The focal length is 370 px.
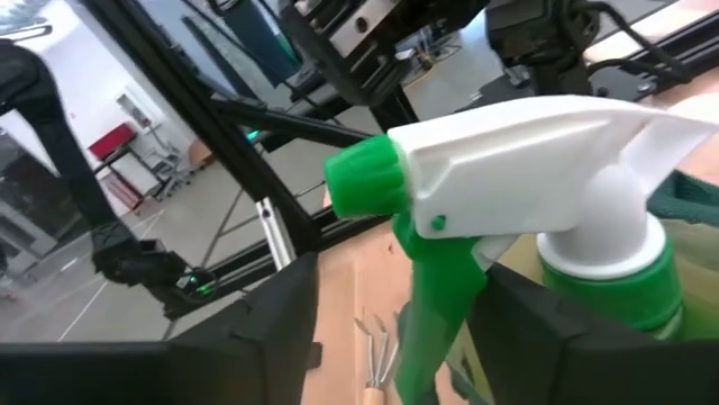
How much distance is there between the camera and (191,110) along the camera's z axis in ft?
1.278

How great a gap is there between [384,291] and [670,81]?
0.372 meters

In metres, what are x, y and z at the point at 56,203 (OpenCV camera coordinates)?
(-3.566, -0.022, 4.299)

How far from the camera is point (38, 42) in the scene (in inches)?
153.61

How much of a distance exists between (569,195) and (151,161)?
17.531ft

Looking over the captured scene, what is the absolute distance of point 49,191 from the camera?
423.6 centimetres

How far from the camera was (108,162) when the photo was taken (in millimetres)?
4484

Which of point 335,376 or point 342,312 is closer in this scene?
point 335,376

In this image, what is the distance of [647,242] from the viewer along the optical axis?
91mm

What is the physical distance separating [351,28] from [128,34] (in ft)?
1.047

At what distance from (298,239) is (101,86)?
16.125 ft

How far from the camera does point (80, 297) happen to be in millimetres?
3441

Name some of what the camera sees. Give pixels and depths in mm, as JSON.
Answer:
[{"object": "green spray bottle", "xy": [539, 214], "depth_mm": 79}]

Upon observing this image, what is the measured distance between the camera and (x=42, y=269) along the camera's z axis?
15.961 ft

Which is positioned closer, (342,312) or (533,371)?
(533,371)

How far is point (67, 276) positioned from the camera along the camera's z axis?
421.4 centimetres

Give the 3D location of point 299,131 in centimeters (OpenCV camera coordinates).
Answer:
(-6.4, -8.3, 41.2)

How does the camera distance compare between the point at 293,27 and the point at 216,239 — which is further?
the point at 216,239
